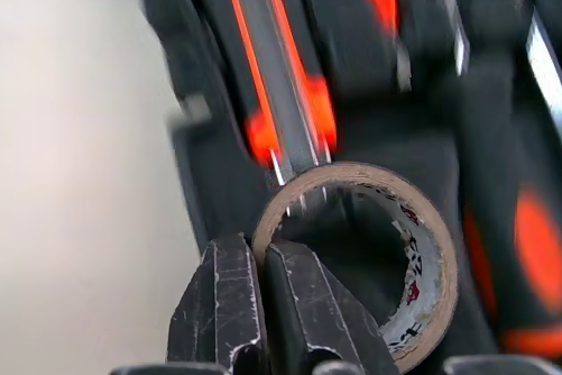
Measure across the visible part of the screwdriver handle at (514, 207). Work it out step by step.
True span ≈ 2.6 cm
Edge pixels: (464, 219), (553, 199)
Span in the image = √((553 − 464)² + (219 − 199)²) = 91 px
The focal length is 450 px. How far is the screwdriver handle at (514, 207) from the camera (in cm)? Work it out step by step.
Depth = focal length × true span / span in the image = 450 × 2.6 / 91 = 12.9 cm
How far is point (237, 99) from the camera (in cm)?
14.2
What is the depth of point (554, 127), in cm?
13.7
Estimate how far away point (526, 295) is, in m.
0.12
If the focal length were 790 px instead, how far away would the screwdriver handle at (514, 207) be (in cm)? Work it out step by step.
Depth = focal length × true span / span in the image = 790 × 2.6 / 91 = 22.6 cm
